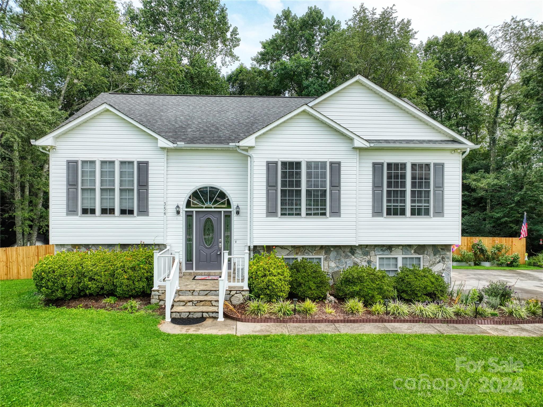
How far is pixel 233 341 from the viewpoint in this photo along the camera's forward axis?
5.55 metres

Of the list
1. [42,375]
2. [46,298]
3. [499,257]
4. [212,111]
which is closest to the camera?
[42,375]

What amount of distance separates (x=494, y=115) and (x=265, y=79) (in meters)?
21.1

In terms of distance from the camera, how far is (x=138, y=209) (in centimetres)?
895

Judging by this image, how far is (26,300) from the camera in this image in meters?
8.03

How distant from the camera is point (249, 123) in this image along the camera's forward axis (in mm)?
10781

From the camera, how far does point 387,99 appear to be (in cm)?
951

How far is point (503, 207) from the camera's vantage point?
2091cm

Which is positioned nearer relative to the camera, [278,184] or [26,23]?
[278,184]

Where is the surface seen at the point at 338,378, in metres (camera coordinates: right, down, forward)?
(1.05, 2.71, 4.34)

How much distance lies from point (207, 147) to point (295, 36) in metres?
26.0

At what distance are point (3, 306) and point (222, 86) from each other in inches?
914

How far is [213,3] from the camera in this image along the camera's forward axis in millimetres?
25766

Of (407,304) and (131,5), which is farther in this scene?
(131,5)

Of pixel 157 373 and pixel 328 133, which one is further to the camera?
pixel 328 133

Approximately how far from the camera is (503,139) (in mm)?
20969

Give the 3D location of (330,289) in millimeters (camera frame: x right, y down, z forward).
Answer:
(1882, 2725, 8875)

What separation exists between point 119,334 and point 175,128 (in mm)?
7024

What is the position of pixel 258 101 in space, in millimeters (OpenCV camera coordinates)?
(-586, -4555, 12484)

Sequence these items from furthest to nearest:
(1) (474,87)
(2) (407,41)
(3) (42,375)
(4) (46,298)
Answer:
(1) (474,87) > (2) (407,41) > (4) (46,298) > (3) (42,375)

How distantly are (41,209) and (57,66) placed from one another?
837 centimetres

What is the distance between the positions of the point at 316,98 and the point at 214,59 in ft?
69.8

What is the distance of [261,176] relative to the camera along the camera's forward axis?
8727 mm
